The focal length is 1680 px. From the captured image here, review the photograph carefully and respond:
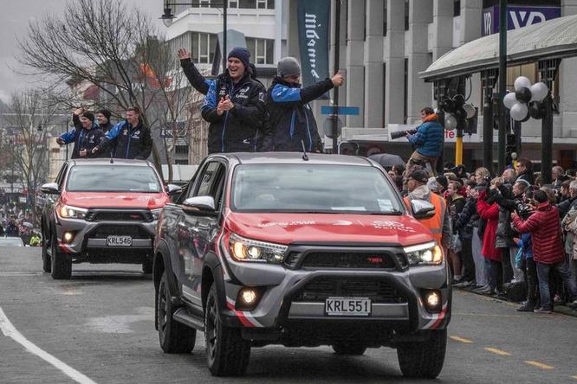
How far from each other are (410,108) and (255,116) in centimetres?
4549

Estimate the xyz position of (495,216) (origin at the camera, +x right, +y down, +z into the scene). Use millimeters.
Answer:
(2941, 352, 23958)

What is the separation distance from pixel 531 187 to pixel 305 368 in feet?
34.4

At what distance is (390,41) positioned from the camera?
6786cm

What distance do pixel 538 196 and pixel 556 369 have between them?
23.5 ft

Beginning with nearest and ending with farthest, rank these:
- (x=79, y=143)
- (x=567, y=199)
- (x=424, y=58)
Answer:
(x=567, y=199)
(x=79, y=143)
(x=424, y=58)

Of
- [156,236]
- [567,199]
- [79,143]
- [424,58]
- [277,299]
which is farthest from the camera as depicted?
[424,58]

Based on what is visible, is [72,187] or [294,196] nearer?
[294,196]

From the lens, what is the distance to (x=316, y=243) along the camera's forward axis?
504 inches

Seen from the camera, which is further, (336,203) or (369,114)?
(369,114)

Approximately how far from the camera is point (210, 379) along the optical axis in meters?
13.2

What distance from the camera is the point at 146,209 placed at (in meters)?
24.8

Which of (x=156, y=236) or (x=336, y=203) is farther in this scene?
(x=156, y=236)

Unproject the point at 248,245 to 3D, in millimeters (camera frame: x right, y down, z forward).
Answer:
(-311, 411, 12987)

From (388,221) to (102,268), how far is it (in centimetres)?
1613

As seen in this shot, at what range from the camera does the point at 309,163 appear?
46.9ft

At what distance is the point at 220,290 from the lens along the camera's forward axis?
13.0 meters

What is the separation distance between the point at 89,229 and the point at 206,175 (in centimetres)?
976

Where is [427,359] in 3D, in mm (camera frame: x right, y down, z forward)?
(1103, 1330, 13336)

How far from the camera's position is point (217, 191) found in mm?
14344

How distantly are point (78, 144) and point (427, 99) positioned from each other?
34202 millimetres

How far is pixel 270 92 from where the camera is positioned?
63.7 feet

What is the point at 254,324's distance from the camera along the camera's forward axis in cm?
1271
